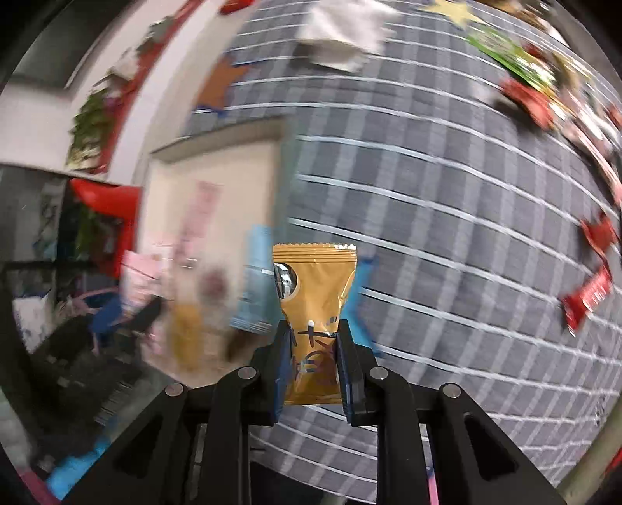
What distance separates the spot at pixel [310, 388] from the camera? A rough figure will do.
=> 0.10 m.
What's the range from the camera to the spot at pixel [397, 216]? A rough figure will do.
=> 0.21 m.
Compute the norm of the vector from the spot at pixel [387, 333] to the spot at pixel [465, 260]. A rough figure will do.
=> 0.10 m.
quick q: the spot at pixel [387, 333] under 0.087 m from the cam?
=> Nope.
